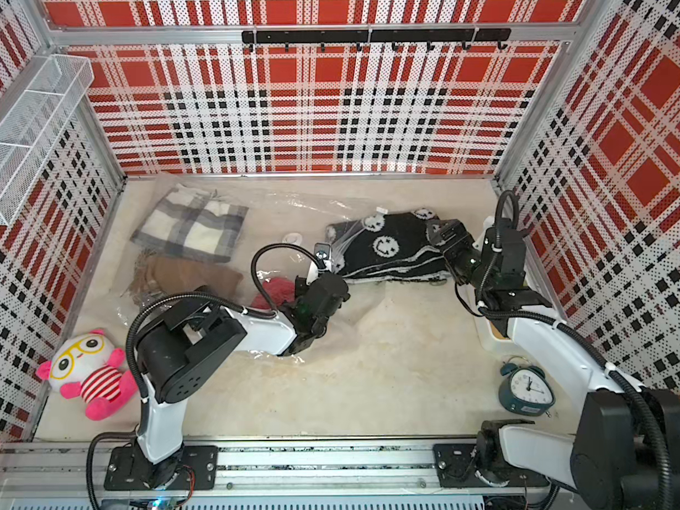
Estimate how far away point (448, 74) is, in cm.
102.4
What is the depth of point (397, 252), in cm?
98.9
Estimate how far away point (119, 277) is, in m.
0.956
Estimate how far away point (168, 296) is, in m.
0.499
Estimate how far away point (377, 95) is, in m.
1.076
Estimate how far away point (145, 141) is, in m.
1.182
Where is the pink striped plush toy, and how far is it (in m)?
(86, 367), 0.790 m
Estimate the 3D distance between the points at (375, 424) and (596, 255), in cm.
61.1
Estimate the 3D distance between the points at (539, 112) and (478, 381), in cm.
70.0
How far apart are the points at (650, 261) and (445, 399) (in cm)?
47.0
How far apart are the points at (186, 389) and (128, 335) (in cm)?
9.7
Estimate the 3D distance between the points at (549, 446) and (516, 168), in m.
0.862
